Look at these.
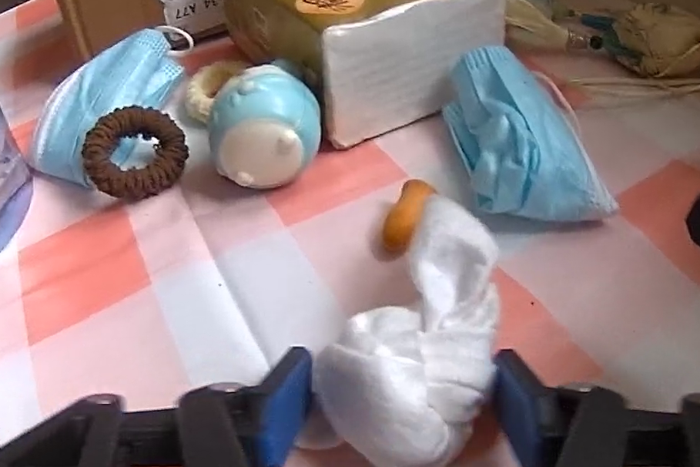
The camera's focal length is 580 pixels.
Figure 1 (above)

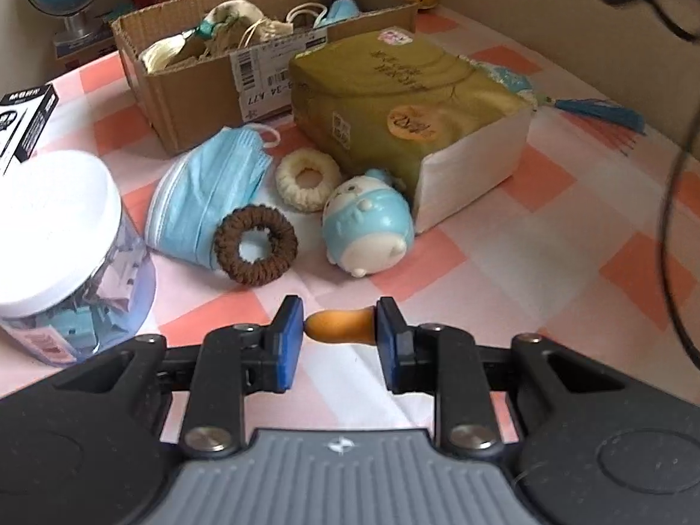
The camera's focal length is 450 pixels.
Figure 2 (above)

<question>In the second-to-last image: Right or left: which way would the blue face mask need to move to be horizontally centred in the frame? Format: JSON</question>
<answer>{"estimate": "left"}</answer>
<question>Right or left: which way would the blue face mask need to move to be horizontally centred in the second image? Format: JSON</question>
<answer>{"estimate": "right"}</answer>
